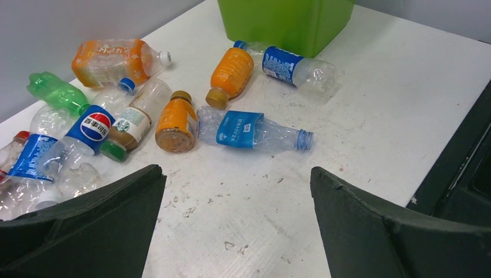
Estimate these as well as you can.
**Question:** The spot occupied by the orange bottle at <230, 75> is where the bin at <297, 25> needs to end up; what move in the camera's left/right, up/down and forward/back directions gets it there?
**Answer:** 12.1 cm left / 9.0 cm down / 0.6 cm forward

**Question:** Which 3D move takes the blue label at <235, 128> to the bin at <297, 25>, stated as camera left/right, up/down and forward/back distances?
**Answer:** 11.0 cm right / 19.0 cm up / 3.8 cm forward

